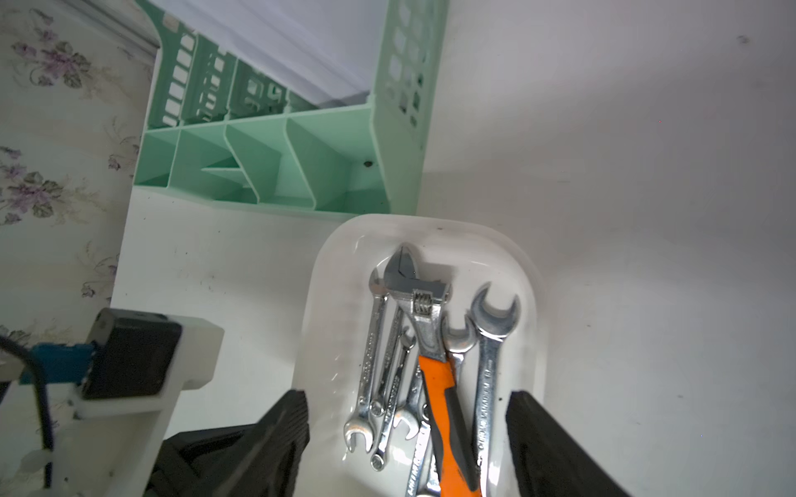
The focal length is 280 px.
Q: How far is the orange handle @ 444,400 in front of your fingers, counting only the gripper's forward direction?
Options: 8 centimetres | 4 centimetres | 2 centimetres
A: 8 centimetres
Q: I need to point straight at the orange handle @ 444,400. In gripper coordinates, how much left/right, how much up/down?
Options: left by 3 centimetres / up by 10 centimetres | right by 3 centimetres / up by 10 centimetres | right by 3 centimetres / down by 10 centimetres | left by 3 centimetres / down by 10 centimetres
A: right by 3 centimetres / down by 10 centimetres
